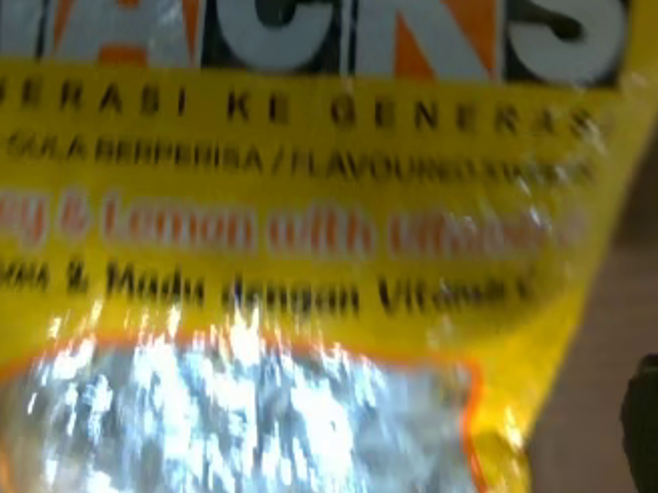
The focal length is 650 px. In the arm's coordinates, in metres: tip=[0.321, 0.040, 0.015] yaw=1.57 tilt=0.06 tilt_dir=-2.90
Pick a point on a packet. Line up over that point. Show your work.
Packet: pixel (277, 45)
Where the gripper would land: (303, 408)
Error right in the image ≈ -0.004 m
Error up in the image ≈ 0.053 m
Image right, in the arm's axes = (cos(yaw), sin(yaw)) = (cos(1.57), sin(1.57)) = (0.001, 1.000)
Image up, in the arm's axes = (-sin(yaw), cos(yaw)) = (-1.000, 0.001)
Move = error right × image right + error up × image up = -0.004 × (0.001, 1.000) + 0.053 × (-1.000, 0.001) = (-0.053, -0.004) m
Goal = tip + move = (0.321, 0.040) + (-0.053, -0.004) = (0.268, 0.036) m
Length of the move = √((-0.053)² + (-0.004)²) = 0.053 m
Already lined up (within 0.02 m)? 0.053 ≥ 0.02, so no
